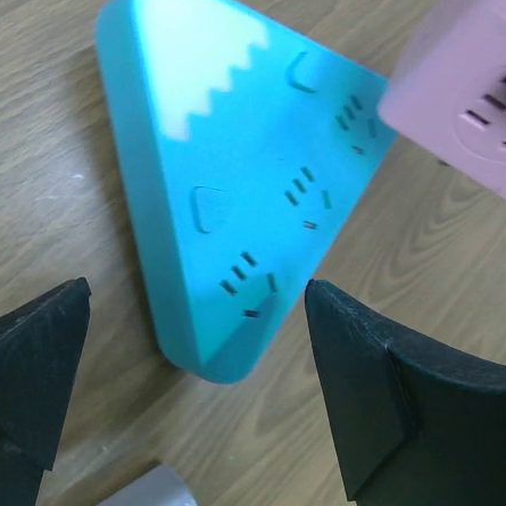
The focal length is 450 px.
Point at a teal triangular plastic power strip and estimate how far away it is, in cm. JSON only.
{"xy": [253, 141], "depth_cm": 15.3}
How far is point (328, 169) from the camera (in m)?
0.175
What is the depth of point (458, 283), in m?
0.254
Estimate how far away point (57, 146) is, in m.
0.163
